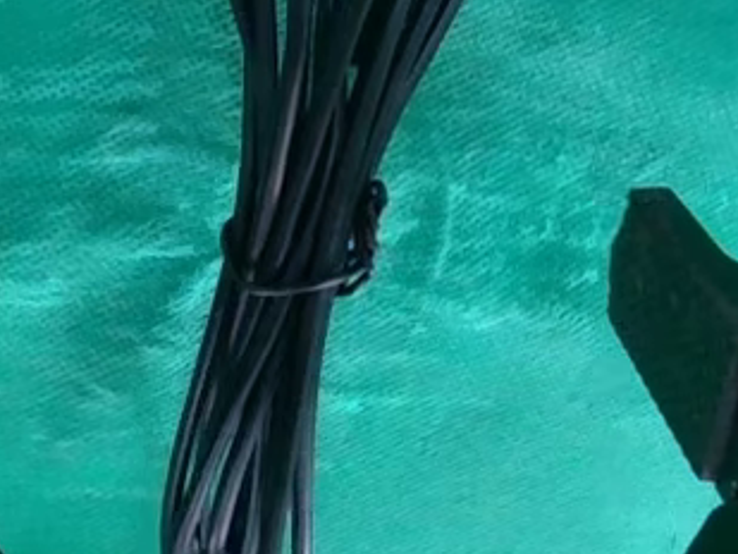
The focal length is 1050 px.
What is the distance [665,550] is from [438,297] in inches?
3.14

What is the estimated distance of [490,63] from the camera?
170 millimetres

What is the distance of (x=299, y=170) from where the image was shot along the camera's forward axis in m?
0.150

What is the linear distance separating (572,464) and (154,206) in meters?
0.096

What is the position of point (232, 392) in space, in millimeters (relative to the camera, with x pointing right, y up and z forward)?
(-21, -18, 161)

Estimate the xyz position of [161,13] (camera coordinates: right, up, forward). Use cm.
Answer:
(-3.2, 4.1, 15.5)

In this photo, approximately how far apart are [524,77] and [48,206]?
0.080 m

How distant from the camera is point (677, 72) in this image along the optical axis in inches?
7.02

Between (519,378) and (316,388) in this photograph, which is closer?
(316,388)

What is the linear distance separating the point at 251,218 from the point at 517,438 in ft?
0.258

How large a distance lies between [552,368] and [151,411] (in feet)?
0.242

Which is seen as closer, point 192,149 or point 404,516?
point 192,149

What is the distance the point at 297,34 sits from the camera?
0.147 metres

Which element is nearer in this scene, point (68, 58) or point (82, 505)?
point (68, 58)

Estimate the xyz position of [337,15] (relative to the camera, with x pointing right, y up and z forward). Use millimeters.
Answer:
(-5, 38, 149)

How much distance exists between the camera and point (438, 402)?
0.197m

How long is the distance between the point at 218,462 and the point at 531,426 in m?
0.065

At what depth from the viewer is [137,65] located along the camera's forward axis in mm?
158

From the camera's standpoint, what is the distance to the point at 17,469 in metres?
0.186

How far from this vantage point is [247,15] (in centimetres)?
15.0

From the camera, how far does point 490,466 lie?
20.6cm
